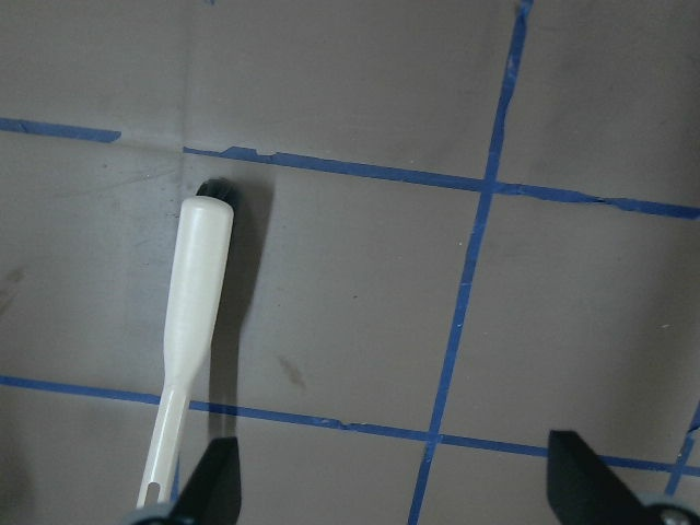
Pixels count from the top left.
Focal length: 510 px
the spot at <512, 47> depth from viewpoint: 38.6 cm
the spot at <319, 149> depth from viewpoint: 41.3 cm
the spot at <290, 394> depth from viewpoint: 47.8 cm
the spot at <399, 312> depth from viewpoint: 45.0 cm
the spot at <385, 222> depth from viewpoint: 42.8 cm
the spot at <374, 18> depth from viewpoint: 38.4 cm
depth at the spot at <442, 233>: 42.9 cm
